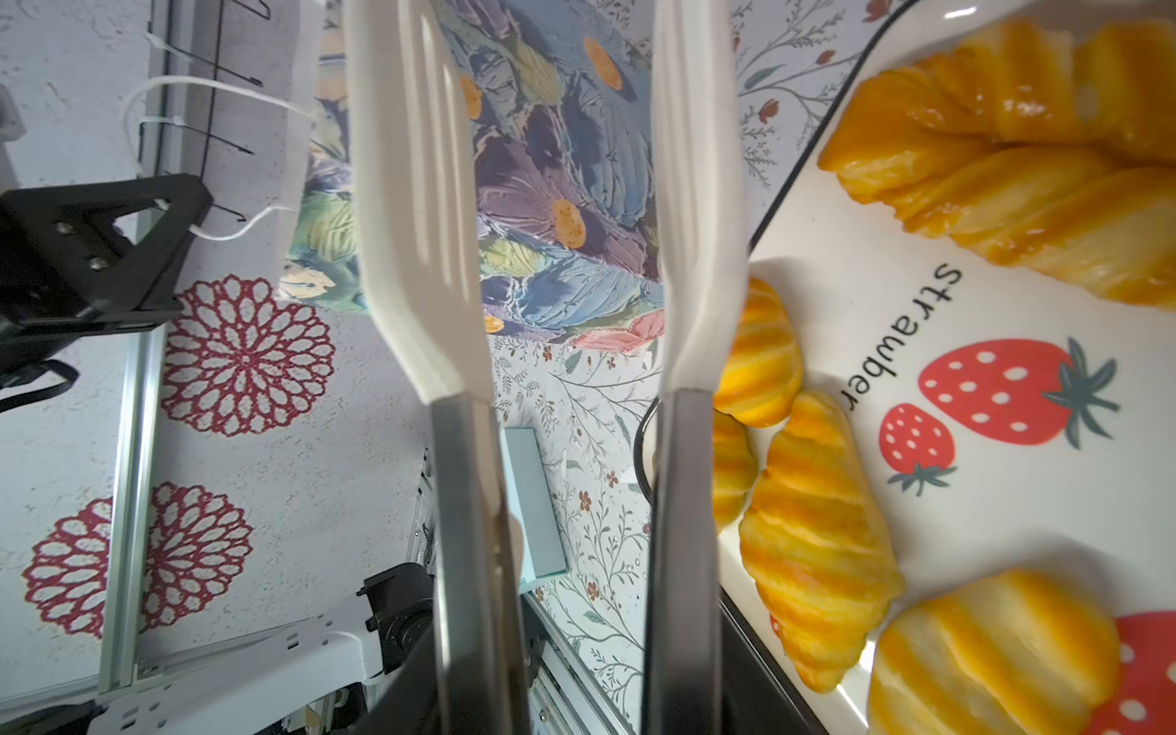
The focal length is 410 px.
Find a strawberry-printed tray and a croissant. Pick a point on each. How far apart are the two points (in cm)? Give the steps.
Strawberry-printed tray: at (998, 381), depth ≈ 19.7 cm
Croissant: at (814, 534), depth ≈ 21.1 cm
Gap in the image plane ≈ 11.0 cm
Depth gap = 21.1 − 19.7 = 1.4 cm
Distance = √(gap in the image plane² + depth gap²) = √(11.0² + 1.4²) = 11.1 cm
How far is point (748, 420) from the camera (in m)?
0.267
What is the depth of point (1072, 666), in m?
0.156
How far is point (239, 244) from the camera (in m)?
0.526
